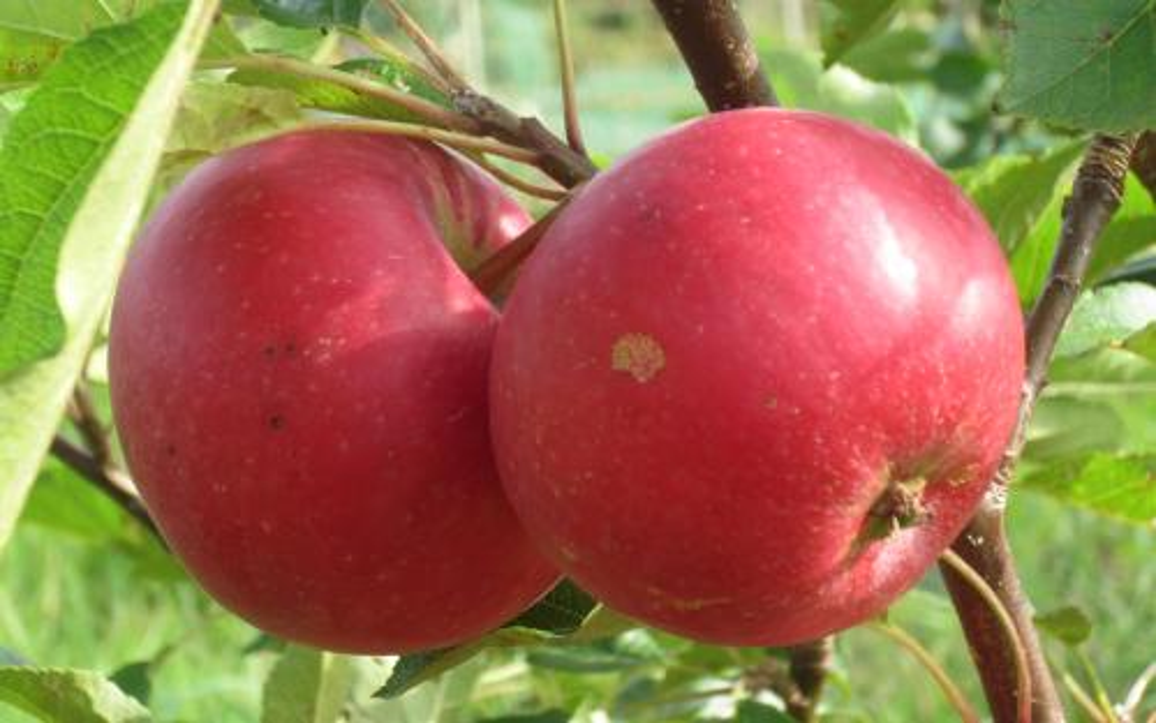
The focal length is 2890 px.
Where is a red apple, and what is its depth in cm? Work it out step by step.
Location: (759, 377)
Opposite edges: (574, 576), (939, 174)
Span in the image = √((939 - 574)² + (576 - 174)²) = 543 px
Real span ≈ 7.4 cm
Depth = focal length × real span / span in the image = 2890 × 7.4 / 543 = 39.4 cm
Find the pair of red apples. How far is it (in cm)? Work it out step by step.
Location: (583, 407)
Opposite edges: (119, 400), (1020, 366)
Span in the image = √((1020 - 119)² + (400 - 366)²) = 902 px
Real span ≈ 12.7 cm
Depth = focal length × real span / span in the image = 2890 × 12.7 / 902 = 40.7 cm
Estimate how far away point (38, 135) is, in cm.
38.5
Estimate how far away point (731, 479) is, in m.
0.387
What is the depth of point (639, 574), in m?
0.398
